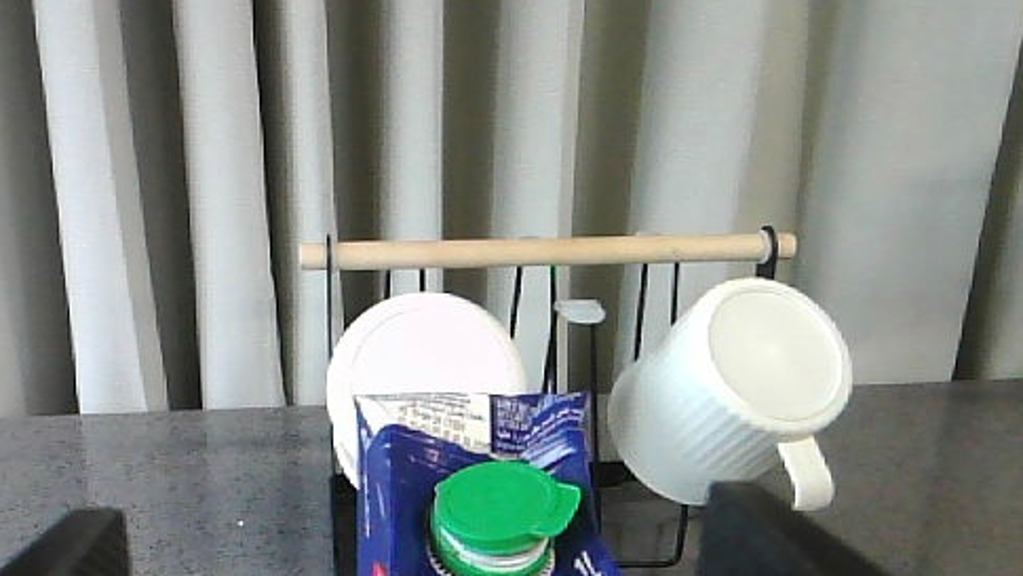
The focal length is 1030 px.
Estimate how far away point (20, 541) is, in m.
0.566
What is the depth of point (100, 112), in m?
0.628
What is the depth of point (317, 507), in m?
0.599
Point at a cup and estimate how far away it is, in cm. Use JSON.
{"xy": [747, 374], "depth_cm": 44.0}
